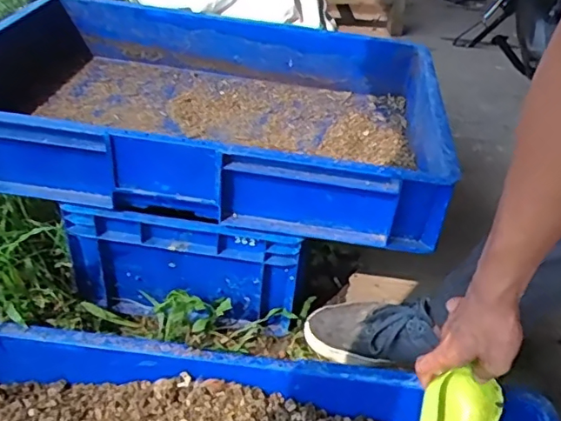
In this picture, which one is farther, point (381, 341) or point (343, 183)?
point (381, 341)

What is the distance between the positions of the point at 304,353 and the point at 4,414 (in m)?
0.376

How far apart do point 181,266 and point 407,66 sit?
543 mm

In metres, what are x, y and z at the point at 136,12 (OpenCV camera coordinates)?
(-0.255, -0.354, 0.975)

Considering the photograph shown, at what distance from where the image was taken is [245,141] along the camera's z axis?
0.873 metres

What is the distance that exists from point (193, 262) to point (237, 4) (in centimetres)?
80.3

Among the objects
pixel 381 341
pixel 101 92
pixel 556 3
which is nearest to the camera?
pixel 381 341

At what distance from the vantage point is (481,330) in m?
0.485

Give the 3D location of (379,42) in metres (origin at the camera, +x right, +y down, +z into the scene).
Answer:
(0.180, -0.305, 0.970)

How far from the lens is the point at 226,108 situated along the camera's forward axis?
94.7 cm

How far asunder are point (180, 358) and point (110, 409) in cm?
9.3

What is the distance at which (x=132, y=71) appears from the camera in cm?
101.8

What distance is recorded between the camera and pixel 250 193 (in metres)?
0.682

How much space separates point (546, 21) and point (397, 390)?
2.874ft

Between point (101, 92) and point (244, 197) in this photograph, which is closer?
point (244, 197)

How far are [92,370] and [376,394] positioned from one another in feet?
1.073

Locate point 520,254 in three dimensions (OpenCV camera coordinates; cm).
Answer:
(19.8, 3.6, 44.3)

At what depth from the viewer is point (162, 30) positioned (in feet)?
3.271

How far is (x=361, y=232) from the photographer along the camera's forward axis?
0.700 m

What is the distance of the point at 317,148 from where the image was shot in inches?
33.80

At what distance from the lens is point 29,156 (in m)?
0.684

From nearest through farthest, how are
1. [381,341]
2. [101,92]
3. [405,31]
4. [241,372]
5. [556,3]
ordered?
[241,372]
[381,341]
[101,92]
[556,3]
[405,31]
